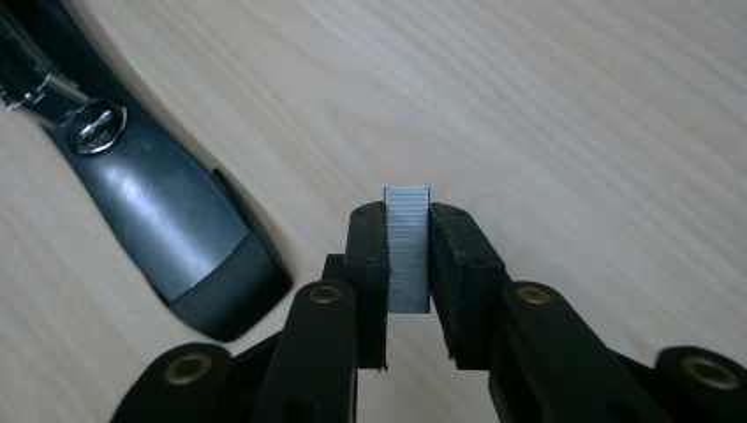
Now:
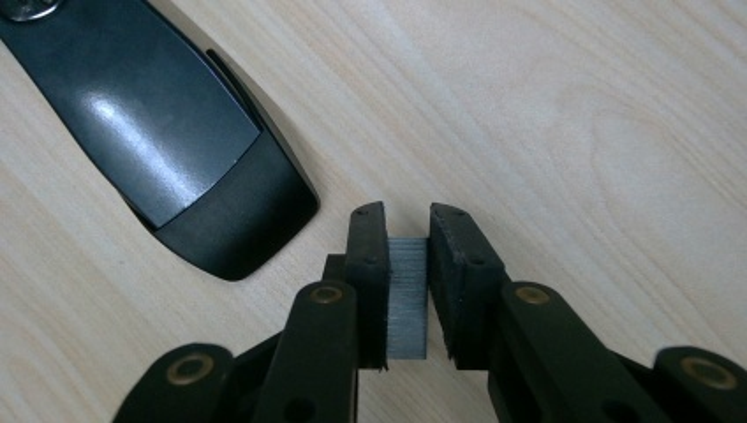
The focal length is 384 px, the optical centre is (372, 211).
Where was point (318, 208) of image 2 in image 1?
[291, 287]
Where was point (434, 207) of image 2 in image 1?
on the gripper
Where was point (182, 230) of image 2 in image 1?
[189, 303]
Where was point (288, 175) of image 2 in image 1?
[267, 263]
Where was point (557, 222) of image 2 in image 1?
hidden
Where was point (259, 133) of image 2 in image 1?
[249, 231]
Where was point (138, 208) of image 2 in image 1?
[157, 287]
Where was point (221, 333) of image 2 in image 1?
hidden
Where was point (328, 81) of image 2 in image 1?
[301, 191]
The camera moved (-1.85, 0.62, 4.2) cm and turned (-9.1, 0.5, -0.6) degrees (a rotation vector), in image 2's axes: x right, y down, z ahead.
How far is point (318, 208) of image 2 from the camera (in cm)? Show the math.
In image 1: (291, 287)
Lens distortion: small
Corrected for the turn = (291, 287) rotated by (9.1, -0.5, 0.6) degrees = (289, 224)
Shift in x = 289 − 318 = -29 px
Pixels from centre = 289 − 372 = -83 px
Depth = (focal length × move right − pixels from centre × move ahead) ÷ shift = (384 × (-1.85) − (-83) × 4.2) ÷ (-29) = (-710.4 − (-348.6)) ÷ (-29) = -361.8 ÷ (-29) = 12.5 cm
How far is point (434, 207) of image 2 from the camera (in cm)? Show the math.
In image 1: it moves with the camera, so can't triangulate
Depth by eye ≈ 10.2 cm
